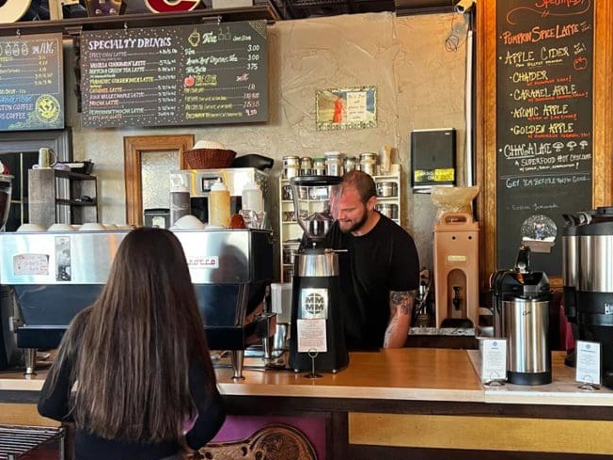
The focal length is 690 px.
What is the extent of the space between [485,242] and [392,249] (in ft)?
4.41

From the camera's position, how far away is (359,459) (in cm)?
209

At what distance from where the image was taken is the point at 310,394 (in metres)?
2.08

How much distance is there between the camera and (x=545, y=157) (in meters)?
4.27

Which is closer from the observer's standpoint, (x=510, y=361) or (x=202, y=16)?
(x=510, y=361)

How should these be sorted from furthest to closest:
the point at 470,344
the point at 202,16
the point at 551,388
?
the point at 202,16 > the point at 470,344 > the point at 551,388

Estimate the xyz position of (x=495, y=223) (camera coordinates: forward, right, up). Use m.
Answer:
(4.33, 1.16, 0.04)

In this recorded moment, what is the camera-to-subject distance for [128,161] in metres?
4.90

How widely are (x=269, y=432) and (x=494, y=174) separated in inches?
107

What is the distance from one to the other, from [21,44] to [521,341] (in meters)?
4.21

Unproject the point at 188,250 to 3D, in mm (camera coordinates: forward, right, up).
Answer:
(2165, -374, -66)

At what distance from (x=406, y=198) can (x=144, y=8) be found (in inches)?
149

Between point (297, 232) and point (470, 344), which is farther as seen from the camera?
point (297, 232)

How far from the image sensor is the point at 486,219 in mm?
4344

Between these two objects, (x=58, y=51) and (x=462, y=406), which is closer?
(x=462, y=406)

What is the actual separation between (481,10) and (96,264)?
10.2ft

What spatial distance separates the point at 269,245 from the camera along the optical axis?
2385mm

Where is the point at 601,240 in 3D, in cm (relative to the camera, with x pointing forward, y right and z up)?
(205, 86, -3)

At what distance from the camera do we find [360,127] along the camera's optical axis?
471cm

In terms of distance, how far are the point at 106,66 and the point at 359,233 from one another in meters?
2.50

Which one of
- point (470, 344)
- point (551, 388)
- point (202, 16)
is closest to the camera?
point (551, 388)

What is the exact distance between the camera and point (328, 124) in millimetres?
4738

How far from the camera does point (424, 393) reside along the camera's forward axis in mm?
2052
